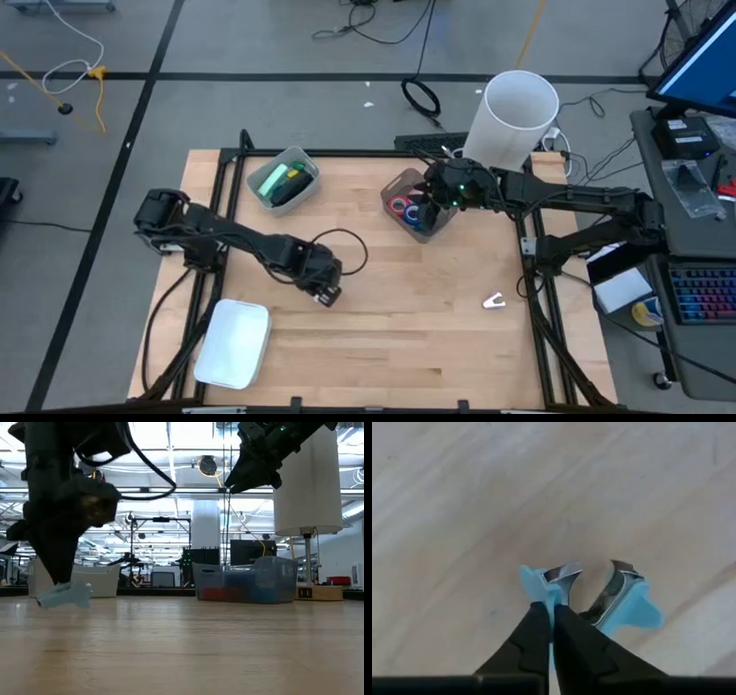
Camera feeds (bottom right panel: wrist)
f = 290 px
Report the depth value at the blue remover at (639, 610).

Roughly 5.4 inches from the viewpoint.

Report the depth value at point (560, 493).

Roughly 5.1 inches from the viewpoint.

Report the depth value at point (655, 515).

Roughly 5.6 inches from the viewpoint.

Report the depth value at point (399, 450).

Roughly 4.3 inches from the viewpoint.

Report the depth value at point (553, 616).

Roughly 3.8 inches from the viewpoint.

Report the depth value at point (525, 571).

Roughly 5.1 inches from the viewpoint.

